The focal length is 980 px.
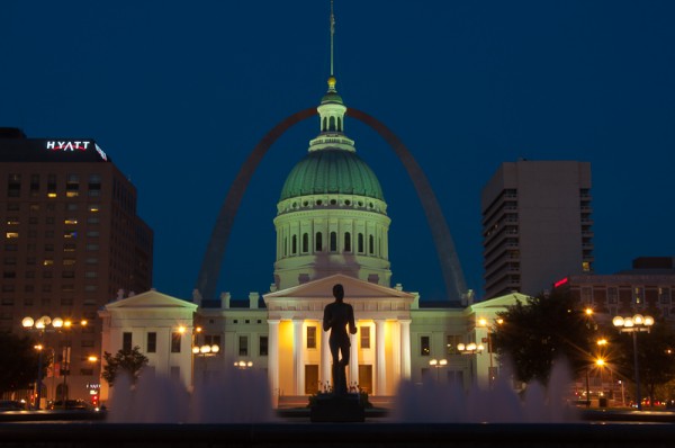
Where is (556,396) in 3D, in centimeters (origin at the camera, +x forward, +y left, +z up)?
(4216, -942, -743)

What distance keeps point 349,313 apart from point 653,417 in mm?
12836

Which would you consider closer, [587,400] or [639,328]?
[639,328]

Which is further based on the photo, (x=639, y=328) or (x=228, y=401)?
(x=639, y=328)

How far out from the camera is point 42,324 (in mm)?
63531

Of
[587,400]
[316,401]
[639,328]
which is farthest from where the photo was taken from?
[587,400]

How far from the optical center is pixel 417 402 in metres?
40.3

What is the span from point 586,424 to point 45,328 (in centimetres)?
4621

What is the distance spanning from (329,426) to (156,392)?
12872 mm

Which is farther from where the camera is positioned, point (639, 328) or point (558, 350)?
point (558, 350)

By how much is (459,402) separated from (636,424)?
40.6 feet

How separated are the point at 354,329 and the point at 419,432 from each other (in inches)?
568

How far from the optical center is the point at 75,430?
27.3m

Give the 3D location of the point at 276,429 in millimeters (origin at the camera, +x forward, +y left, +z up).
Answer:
(26859, 1682, -5631)

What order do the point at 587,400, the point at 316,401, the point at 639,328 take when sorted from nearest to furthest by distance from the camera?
the point at 316,401, the point at 639,328, the point at 587,400

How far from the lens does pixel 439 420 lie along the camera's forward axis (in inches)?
1522

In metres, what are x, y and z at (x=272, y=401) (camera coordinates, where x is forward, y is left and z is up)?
(41.31, 2.73, -7.48)

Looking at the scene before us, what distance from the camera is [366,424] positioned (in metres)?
28.1

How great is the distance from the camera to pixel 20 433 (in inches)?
1077

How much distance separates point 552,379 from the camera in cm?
4709

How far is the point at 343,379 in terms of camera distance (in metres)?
39.1

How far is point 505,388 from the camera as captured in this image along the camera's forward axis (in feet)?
131

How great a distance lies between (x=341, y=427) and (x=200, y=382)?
50.1ft
